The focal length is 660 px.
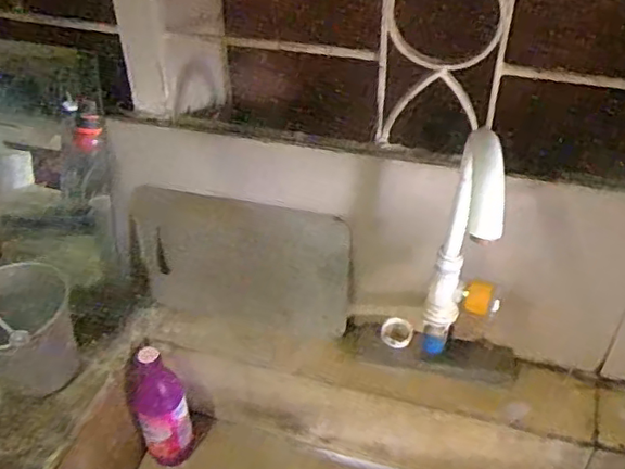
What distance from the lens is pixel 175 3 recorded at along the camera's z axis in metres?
0.750

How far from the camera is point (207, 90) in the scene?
2.842 ft

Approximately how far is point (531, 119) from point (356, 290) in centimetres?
31.6

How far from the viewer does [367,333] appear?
2.955ft

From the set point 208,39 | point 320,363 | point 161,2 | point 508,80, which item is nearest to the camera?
point 508,80

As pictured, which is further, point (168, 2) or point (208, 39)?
point (208, 39)

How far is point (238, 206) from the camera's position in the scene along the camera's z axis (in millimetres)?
844

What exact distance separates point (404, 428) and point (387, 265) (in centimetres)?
25.7

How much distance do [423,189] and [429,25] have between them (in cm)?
18.7

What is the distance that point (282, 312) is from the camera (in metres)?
0.912

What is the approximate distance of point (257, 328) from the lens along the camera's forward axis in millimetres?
925

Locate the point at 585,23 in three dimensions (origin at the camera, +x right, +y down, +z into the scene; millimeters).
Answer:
(262, -203, 635)

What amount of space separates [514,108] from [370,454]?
0.534 meters

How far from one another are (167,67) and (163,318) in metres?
0.342

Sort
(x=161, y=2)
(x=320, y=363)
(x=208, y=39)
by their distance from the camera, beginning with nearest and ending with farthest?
1. (x=161, y=2)
2. (x=208, y=39)
3. (x=320, y=363)

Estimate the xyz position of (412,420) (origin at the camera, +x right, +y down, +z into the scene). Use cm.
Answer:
(14.2, 26.4, 93.8)

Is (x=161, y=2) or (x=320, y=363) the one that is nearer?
(x=161, y=2)

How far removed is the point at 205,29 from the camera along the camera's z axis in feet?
2.672

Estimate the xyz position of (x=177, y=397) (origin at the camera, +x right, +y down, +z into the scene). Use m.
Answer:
(-0.177, 0.214, 0.865)

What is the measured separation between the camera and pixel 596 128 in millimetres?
689

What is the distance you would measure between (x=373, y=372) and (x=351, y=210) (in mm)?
255

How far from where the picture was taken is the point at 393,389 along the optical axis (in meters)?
0.930
